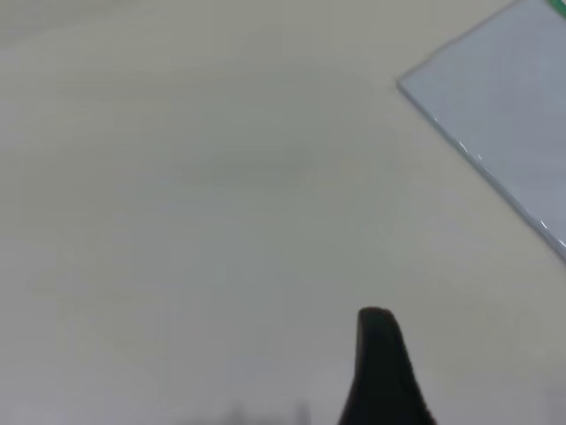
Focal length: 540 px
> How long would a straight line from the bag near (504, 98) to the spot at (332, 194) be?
21.9 cm
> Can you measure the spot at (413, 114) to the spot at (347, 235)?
15.6 cm
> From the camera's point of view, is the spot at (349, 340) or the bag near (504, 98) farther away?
the bag near (504, 98)
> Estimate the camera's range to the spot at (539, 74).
60.1 cm
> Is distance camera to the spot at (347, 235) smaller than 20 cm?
no
